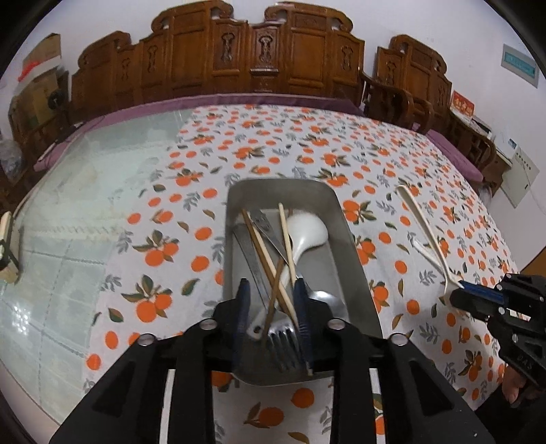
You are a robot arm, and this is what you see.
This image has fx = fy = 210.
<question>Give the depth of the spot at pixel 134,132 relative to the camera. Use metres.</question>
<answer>0.45 m</answer>
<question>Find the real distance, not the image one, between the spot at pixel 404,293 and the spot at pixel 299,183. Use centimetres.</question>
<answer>19 cm</answer>
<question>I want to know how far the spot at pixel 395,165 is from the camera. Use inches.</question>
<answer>16 in</answer>
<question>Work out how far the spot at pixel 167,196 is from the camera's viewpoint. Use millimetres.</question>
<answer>290 mm</answer>
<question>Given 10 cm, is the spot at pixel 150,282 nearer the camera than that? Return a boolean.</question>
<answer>false</answer>
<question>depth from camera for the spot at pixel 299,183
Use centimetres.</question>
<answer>25 cm</answer>
